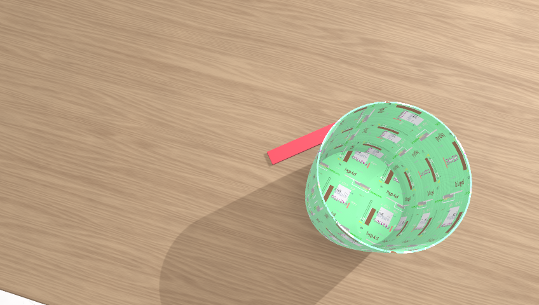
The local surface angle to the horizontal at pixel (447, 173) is 90 deg.
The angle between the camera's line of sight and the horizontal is 75 deg.
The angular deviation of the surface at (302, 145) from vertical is 90 deg.
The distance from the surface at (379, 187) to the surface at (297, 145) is 11.4 centimetres.
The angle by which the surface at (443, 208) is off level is 89 deg.
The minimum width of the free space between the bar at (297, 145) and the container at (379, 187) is 1.8 centimetres.
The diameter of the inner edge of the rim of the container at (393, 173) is 12.8 centimetres.
